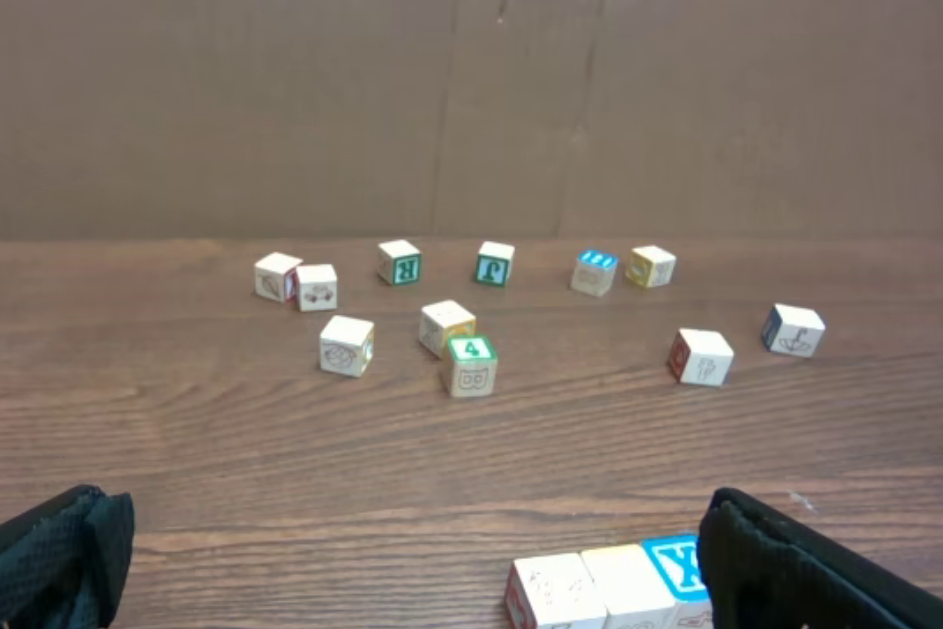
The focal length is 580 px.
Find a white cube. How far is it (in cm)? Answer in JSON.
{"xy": [702, 353], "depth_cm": 40.6}
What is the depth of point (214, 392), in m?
0.38
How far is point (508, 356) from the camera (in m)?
0.44
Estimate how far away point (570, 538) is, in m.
0.30
